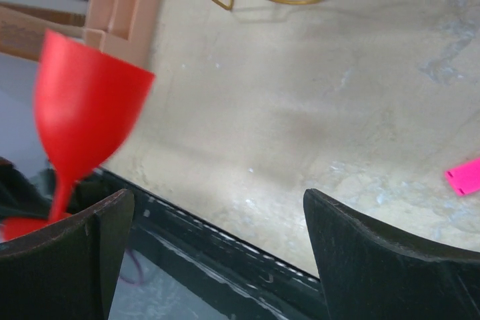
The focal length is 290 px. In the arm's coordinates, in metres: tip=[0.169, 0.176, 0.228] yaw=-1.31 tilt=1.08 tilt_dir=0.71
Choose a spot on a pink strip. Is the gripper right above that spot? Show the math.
Pink strip: pixel (472, 177)
Where the gripper would land: (345, 181)
Offset right in the picture ≈ 0.108 m
Offset up in the picture ≈ 0.006 m
Picture right, in the arm's axes = (cos(yaw), sin(yaw)) = (cos(-1.31), sin(-1.31)) = (0.258, -0.966)
Picture up, in the arm's axes = (-sin(yaw), cos(yaw)) = (0.966, 0.258)
Move = offset right * picture right + offset up * picture up = 0.108 * (0.258, -0.966) + 0.006 * (0.966, 0.258) = (0.034, -0.103) m
Goal = tip + move = (0.169, 0.176) + (0.034, -0.103) = (0.203, 0.073) m
Distance to move = sqrt(0.034^2 + (-0.103)^2) = 0.108 m
Lined up (within 0.02 m)? 0.108 >= 0.02, so no
